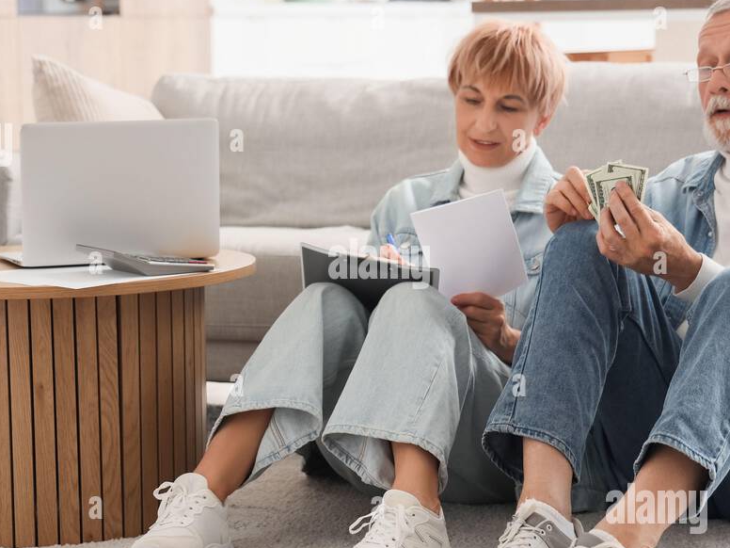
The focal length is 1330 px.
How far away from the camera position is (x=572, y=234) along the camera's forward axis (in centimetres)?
178

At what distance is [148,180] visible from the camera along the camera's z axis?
2.02 meters

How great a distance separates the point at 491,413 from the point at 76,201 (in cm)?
71

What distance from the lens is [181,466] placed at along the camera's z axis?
207cm

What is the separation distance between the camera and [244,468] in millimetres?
1904

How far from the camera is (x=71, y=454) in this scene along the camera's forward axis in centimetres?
195

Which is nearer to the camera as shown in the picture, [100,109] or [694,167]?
[694,167]

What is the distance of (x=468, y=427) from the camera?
78.8 inches

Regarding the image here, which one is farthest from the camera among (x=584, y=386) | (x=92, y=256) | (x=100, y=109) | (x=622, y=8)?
(x=622, y=8)

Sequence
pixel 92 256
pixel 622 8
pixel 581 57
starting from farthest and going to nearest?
pixel 581 57
pixel 622 8
pixel 92 256

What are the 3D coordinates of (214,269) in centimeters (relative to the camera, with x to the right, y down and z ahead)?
(-23, -1, 201)

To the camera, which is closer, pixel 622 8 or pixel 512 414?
pixel 512 414

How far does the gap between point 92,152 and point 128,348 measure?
297 mm

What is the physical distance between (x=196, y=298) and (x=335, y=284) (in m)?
0.23

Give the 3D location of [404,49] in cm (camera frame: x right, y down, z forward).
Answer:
(19, -109, 650)

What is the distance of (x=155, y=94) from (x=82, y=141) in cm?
145

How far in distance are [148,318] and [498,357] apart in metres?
0.53

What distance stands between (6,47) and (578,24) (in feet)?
10.1

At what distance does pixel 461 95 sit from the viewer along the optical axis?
213cm

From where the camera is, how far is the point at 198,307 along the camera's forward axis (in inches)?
82.4

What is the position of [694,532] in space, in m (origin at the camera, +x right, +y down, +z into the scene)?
(0.50, 0.39, 1.98)

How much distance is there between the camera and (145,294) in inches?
77.6

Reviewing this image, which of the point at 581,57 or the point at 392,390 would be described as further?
the point at 581,57
